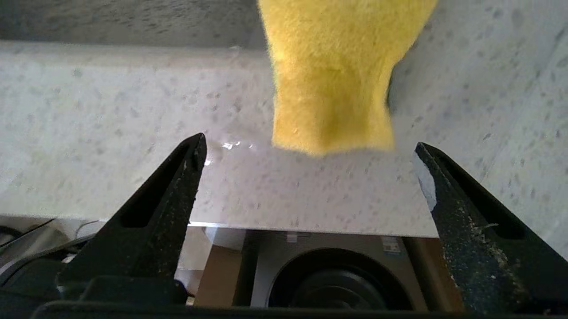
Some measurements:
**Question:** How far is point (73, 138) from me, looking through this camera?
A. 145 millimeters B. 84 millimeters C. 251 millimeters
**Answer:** A. 145 millimeters

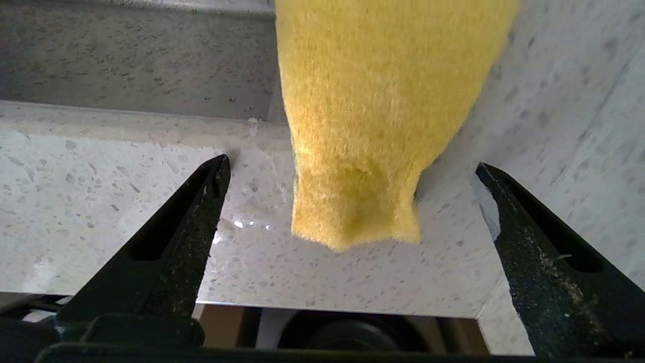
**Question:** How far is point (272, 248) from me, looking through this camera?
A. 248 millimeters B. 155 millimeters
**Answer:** B. 155 millimeters

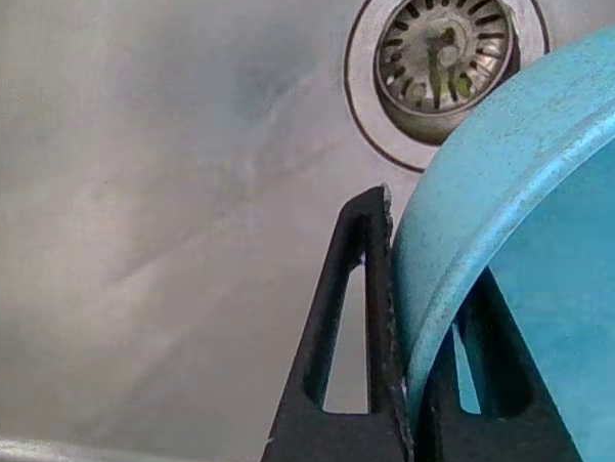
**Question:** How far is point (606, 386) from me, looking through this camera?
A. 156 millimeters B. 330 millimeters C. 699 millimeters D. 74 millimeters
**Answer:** A. 156 millimeters

